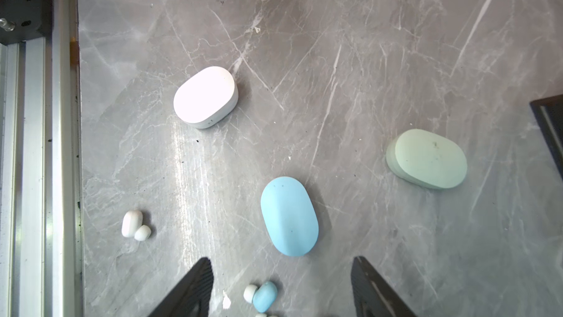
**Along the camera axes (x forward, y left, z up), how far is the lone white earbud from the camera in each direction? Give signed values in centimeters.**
(18.0, 12.9, -6.2)

